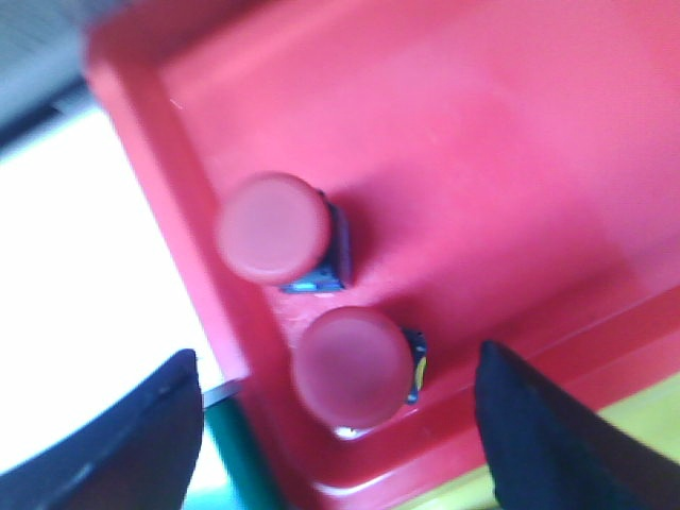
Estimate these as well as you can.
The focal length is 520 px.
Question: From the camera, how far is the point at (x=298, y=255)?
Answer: around 17.0 centimetres

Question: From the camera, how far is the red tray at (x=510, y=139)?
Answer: around 23.7 centimetres

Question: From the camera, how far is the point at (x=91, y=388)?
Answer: around 26.0 centimetres

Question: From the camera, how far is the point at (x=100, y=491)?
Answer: around 6.9 centimetres

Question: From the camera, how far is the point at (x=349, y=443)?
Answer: around 22.9 centimetres

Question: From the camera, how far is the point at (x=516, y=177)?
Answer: around 23.4 centimetres

